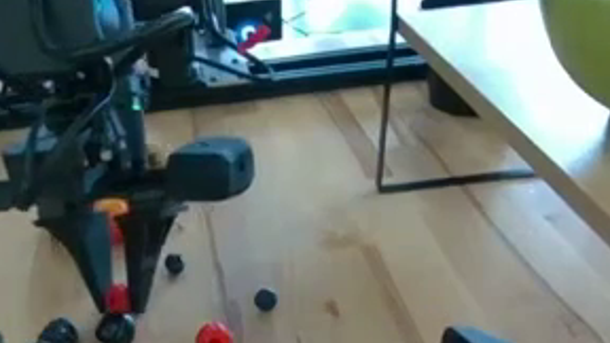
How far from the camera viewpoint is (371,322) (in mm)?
449

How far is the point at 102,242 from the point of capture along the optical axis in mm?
445

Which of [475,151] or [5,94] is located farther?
[5,94]

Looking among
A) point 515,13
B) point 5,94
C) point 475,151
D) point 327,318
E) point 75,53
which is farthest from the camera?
point 5,94

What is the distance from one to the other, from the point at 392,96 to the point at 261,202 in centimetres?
25.5

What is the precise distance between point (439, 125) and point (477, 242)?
0.202m

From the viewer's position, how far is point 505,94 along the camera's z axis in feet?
1.276

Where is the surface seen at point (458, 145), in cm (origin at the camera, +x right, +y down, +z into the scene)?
(13.5, -2.2, 67.0)

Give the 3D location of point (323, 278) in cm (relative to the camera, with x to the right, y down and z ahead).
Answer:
(1.1, 7.6, 49.0)

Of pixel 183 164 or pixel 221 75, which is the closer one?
pixel 183 164

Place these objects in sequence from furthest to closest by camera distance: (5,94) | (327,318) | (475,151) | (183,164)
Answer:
1. (5,94)
2. (475,151)
3. (327,318)
4. (183,164)

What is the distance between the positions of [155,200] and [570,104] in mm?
230

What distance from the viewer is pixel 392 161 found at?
643 mm

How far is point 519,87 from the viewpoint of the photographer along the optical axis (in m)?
0.395

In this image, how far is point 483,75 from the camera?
0.414 metres

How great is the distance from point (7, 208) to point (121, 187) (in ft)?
0.266

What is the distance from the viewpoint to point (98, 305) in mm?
438

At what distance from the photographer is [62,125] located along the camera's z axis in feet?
1.259

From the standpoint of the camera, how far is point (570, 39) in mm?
319

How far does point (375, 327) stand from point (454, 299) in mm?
59

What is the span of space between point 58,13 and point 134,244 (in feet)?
0.492

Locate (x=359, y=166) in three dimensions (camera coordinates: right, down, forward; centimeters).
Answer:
(4.5, -0.3, 63.7)

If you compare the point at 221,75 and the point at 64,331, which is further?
the point at 221,75
